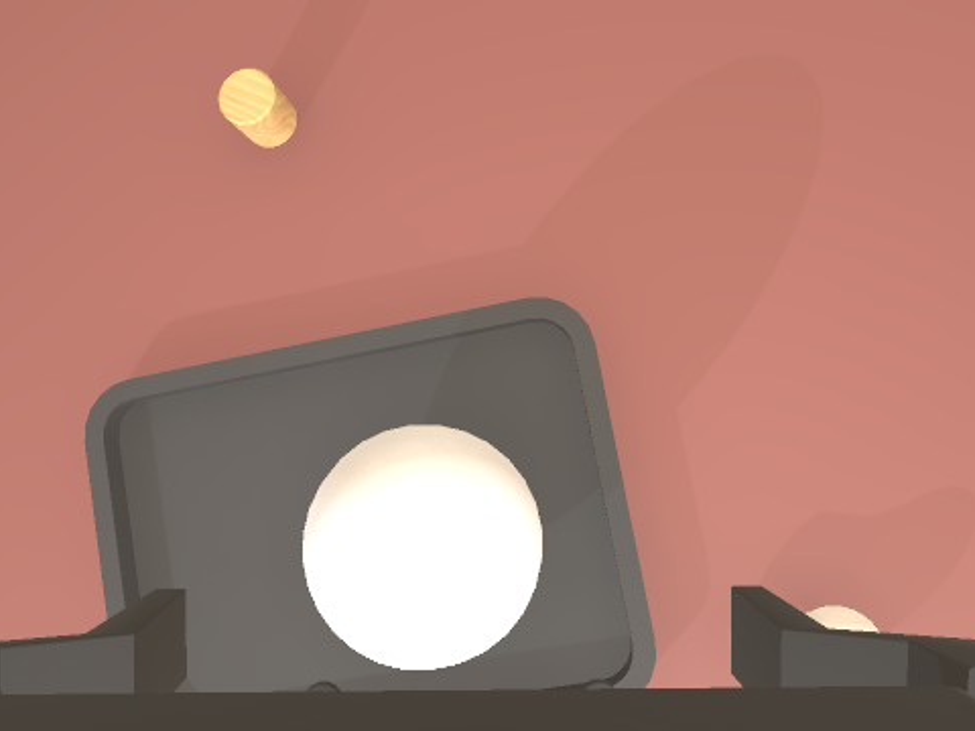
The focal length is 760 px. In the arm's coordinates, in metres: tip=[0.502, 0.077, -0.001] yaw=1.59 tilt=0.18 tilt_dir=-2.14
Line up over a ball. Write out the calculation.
Ball: pixel (423, 547)
Going straight down, the gripper lands at: (487, 586)
Gap right in the picture: about -0.015 m
Gap up in the picture: about 0.010 m
Picture right, in the arm's axes = (cos(yaw), sin(yaw)) = (cos(1.59), sin(1.59)) = (-0.019, 1.000)
Picture up, in the arm's axes = (-sin(yaw), cos(yaw)) = (-1.000, -0.019)
Move = gap right * picture right + gap up * picture up = -0.015 * (-0.019, 1.000) + 0.010 * (-1.000, -0.019) = (-0.010, -0.015) m
New position = tip + move = (0.502, 0.077) + (-0.010, -0.015) = (0.492, 0.062) m
Distance to move = sqrt((-0.010)^2 + (-0.015)^2) = 0.018 m
Lined up to begin with (within 0.02 m)? 0.018 < 0.02, so yes
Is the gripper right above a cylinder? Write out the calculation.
Cylinder: pixel (256, 108)
Going straight down, the gripper lands at: (487, 586)
Gap right in the picture: about -0.079 m
Gap up in the picture: about 0.144 m
Picture right, in the arm's axes = (cos(yaw), sin(yaw)) = (cos(1.59), sin(1.59)) = (-0.019, 1.000)
Picture up, in the arm's axes = (-sin(yaw), cos(yaw)) = (-1.000, -0.019)
Move = gap right * picture right + gap up * picture up = -0.079 * (-0.019, 1.000) + 0.144 * (-1.000, -0.019) = (-0.142, -0.082) m
New position = tip + move = (0.502, 0.077) + (-0.142, -0.082) = (0.360, -0.005) m
Distance to move = sqrt((-0.142)^2 + (-0.082)^2) = 0.164 m
Lined up (within 0.02 m)? 0.164 >= 0.02, so no
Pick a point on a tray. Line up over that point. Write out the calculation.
Tray: pixel (279, 425)
Going straight down, the gripper lands at: (487, 586)
Gap right in the picture: about -0.077 m
Gap up in the picture: about 0.040 m
Picture right, in the arm's axes = (cos(yaw), sin(yaw)) = (cos(1.59), sin(1.59)) = (-0.019, 1.000)
Picture up, in the arm's axes = (-sin(yaw), cos(yaw)) = (-1.000, -0.019)
Move = gap right * picture right + gap up * picture up = -0.077 * (-0.019, 1.000) + 0.040 * (-1.000, -0.019) = (-0.039, -0.078) m
New position = tip + move = (0.502, 0.077) + (-0.039, -0.078) = (0.463, -0.001) m
Distance to move = sqrt((-0.039)^2 + (-0.078)^2) = 0.087 m
Lined up to begin with (within 0.02 m)? 0.087 >= 0.02, so no
